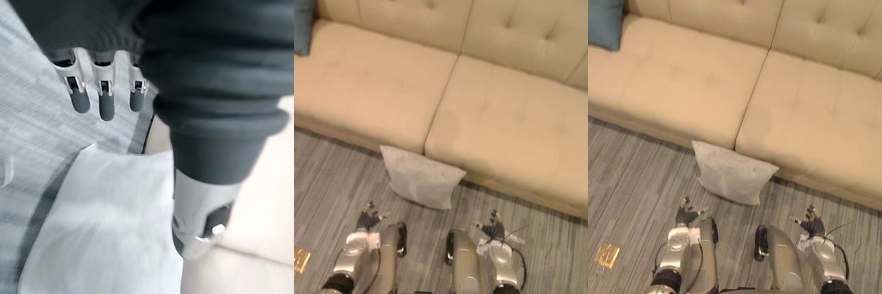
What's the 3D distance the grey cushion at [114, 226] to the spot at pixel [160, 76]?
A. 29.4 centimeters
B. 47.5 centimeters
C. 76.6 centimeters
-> A
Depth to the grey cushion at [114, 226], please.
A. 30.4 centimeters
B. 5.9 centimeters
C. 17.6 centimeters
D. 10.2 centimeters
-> A
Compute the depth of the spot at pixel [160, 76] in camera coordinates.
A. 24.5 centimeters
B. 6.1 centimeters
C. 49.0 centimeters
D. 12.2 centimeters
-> B
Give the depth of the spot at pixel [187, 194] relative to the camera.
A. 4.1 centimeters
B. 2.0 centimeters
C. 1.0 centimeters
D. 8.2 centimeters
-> D
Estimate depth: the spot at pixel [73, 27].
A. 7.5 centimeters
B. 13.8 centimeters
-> A
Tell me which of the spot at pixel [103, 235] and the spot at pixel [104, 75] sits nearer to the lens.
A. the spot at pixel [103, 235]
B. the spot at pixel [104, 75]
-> B
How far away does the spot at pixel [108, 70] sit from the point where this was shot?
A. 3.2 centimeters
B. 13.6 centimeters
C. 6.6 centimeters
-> B
